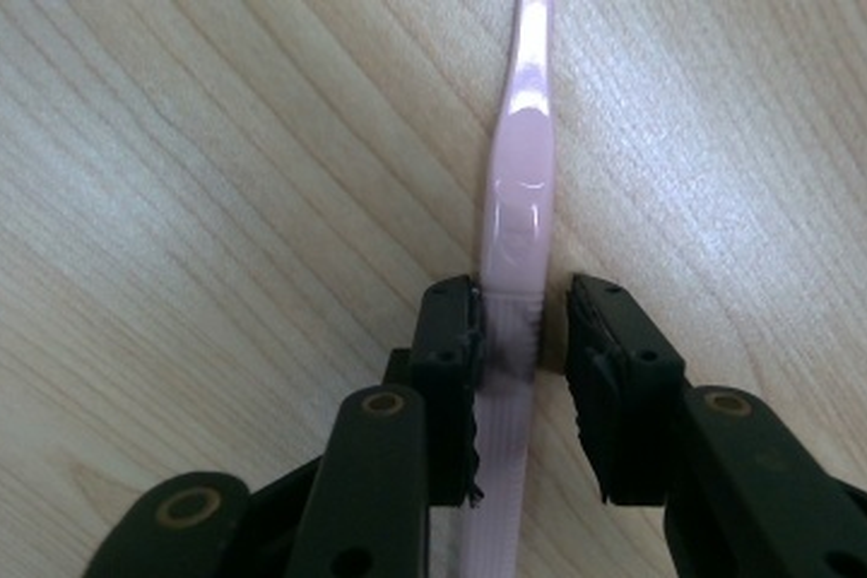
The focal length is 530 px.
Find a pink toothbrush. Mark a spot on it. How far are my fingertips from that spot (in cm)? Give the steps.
Where the fingertips would meet: at (517, 319), depth ~ 11.2 cm
Pink toothbrush: at (521, 155), depth ~ 8.8 cm
Forward = object depth - fingertip depth = 8.8 - 11.2 = -2.4 cm
Right of the fingertips ~ -0.1 cm
Down from the fingertips ~ -2.9 cm
Total distance = sqrt(forward**2 + right**2 + down**2) = sqrt((-2.4)**2 + (-0.1)**2 + (-2.9)**2) = 3.8 cm
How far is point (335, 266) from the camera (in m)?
0.106
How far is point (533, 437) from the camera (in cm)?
10.4
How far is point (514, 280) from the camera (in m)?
0.087
